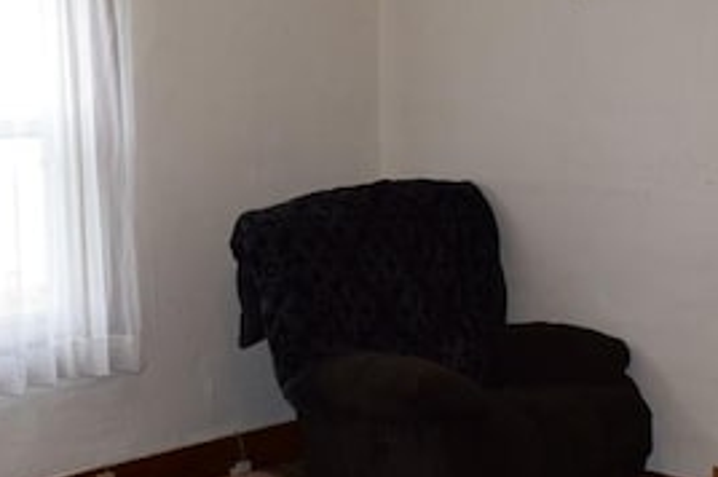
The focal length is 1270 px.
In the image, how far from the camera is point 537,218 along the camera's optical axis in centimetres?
443

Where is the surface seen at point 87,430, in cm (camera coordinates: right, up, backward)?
(-89, -63, -413)

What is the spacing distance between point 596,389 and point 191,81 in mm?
1677

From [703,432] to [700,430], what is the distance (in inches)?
0.5

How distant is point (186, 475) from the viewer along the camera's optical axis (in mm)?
4385

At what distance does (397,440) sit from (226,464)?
109 centimetres

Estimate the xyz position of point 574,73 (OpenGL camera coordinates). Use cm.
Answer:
(71, 55, -424)

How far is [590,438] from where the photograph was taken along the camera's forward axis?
378 cm

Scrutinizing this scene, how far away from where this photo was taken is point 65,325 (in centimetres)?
391

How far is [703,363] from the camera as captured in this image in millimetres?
3984

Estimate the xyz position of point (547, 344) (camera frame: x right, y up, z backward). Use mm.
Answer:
(618, -347, -4190)

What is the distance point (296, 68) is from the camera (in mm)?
4621

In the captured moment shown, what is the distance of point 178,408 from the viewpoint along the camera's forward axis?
4.38 meters

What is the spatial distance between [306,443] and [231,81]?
1.29 m

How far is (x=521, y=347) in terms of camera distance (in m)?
4.21

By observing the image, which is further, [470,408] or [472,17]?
[472,17]

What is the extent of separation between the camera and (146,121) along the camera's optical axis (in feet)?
13.7

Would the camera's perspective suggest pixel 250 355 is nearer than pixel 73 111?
No

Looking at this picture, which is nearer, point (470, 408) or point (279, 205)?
point (470, 408)

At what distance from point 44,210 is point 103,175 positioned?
0.23 meters

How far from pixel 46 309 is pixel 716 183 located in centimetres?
208
